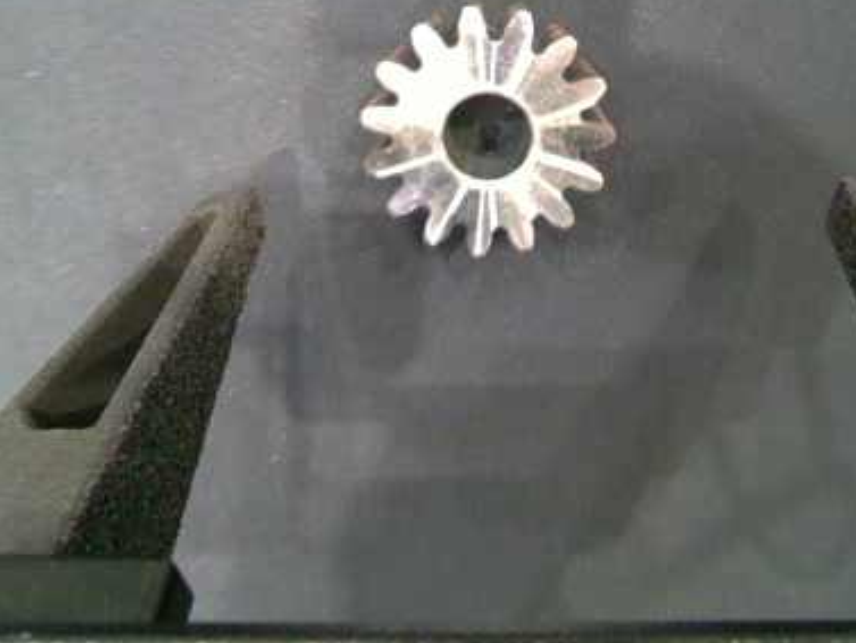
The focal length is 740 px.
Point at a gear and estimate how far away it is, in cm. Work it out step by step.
Pixel: (491, 137)
Edge pixels: (475, 5), (498, 228)
Apparent size = √((498 - 475)² + (228 - 5)²) = 224 px
Real size ≈ 3.7 cm
Distance = focal length × real size / apparent size = 740 × 3.7 / 224 = 12.2 cm
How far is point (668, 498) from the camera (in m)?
0.180
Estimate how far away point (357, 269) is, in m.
0.160
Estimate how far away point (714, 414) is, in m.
0.172
